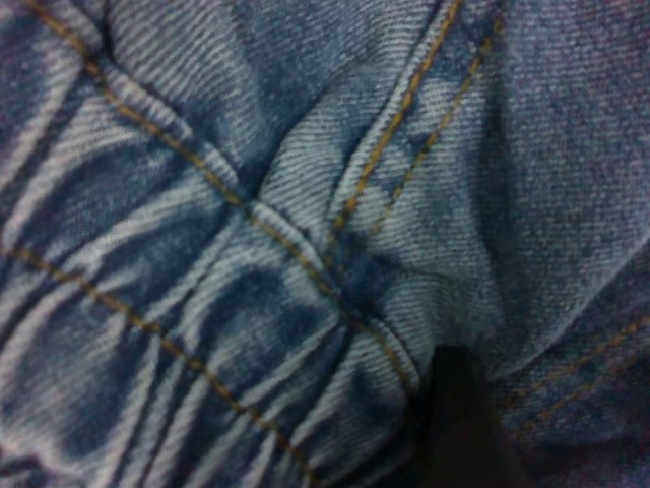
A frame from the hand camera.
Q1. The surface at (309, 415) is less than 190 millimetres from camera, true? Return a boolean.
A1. true

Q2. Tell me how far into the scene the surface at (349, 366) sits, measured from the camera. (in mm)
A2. 96 millimetres

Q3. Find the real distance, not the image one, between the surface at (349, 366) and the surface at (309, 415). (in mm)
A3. 10 millimetres

